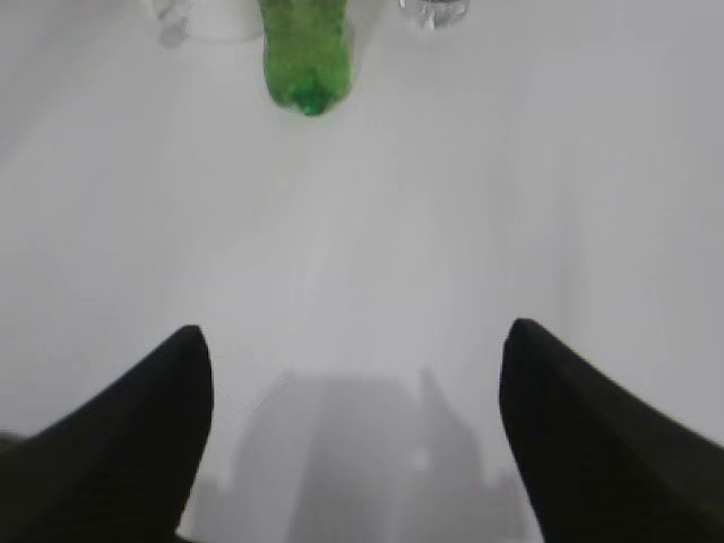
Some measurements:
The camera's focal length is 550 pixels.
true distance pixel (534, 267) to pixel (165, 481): 258 millimeters.
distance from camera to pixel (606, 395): 88 millimeters.
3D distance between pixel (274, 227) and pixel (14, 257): 149 millimeters.
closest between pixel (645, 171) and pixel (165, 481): Pixel (165, 481).
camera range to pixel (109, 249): 325 millimeters.
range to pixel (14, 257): 323 millimeters.
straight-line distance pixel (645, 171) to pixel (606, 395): 308 millimeters.
